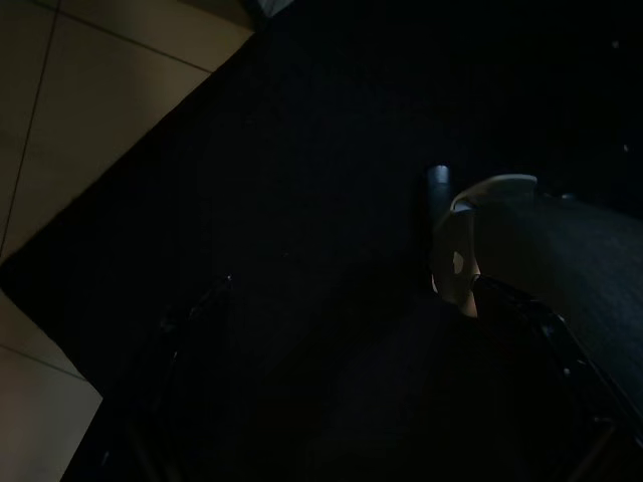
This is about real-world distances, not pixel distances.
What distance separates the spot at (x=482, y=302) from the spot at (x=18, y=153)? 74.2 cm
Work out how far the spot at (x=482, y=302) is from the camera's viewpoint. 10.9 cm
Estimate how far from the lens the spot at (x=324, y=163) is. 58.8 cm
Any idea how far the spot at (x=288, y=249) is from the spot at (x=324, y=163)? 13.8 cm
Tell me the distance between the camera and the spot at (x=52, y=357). 66.5 cm
